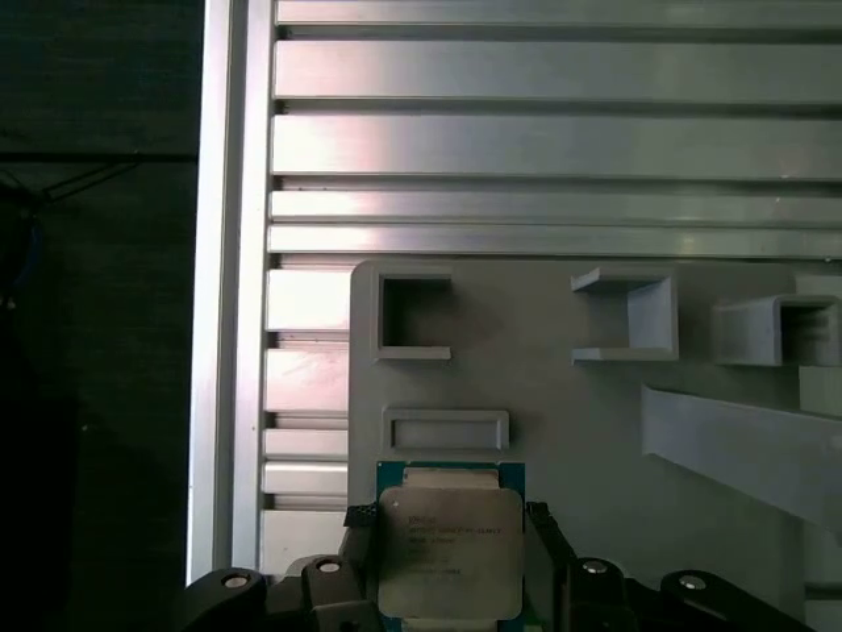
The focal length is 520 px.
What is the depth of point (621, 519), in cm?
24.7
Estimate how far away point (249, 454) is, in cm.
25.8
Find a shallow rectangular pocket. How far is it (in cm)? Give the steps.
Pixel: (446, 429)
Endpoints: (384, 428), (508, 430)
Apparent size = √((508 − 384)² + (430 − 428)²) = 124 px
Real size ≈ 5.6 cm
Distance = focal length × real size ÷ apparent size = 520 × 5.6 ÷ 124 = 23.5 cm
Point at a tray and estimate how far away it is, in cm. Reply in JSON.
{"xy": [592, 436], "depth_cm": 24.9}
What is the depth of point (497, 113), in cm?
26.7
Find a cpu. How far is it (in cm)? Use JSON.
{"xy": [447, 560], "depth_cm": 15.0}
